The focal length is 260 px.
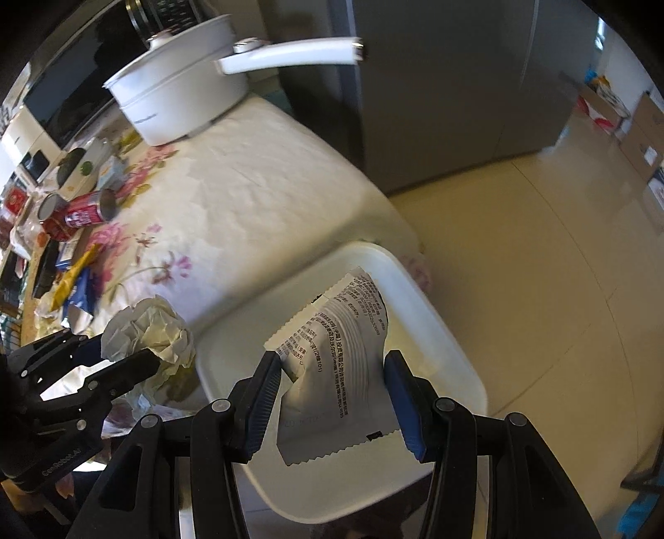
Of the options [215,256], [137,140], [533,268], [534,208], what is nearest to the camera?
[215,256]

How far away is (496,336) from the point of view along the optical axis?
43.6 cm

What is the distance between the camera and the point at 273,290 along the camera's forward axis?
0.232 meters

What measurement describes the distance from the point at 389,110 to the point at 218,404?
1.432 ft

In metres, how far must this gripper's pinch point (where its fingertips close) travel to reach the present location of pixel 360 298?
0.036

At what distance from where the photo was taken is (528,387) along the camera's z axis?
1.273 ft

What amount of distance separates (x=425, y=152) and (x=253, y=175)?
381 millimetres

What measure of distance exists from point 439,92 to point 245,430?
1.651 feet

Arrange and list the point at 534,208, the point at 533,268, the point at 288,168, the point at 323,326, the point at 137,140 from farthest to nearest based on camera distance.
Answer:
the point at 534,208
the point at 533,268
the point at 137,140
the point at 288,168
the point at 323,326

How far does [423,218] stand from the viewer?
1.773ft

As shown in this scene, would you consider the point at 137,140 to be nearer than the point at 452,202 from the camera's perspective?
Yes

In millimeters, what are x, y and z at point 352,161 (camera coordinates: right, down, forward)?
(37, -261, 467)

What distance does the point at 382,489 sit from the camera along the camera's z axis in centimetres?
16.5

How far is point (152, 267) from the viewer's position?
213mm

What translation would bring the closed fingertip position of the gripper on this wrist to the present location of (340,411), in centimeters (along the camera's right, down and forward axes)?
(0.2, 1.8, -2.2)

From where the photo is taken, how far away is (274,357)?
111mm

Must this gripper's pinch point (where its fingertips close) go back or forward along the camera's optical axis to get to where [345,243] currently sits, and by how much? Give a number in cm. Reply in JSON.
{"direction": "forward", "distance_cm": 9.9}

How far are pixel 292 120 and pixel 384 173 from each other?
0.795 ft

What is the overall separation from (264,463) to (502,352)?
0.466 m

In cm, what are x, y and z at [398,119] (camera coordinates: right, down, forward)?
(10.9, -29.0, 35.1)

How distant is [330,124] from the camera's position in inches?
17.73

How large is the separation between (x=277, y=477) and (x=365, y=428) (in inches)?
5.67

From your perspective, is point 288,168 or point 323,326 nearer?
point 323,326

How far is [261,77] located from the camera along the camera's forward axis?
538mm

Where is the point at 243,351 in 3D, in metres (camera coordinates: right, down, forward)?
(-0.099, 0.066, 0.264)

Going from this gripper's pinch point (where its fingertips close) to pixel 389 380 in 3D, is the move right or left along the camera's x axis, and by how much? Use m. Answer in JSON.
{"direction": "right", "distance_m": 0.024}

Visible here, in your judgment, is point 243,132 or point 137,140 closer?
point 243,132
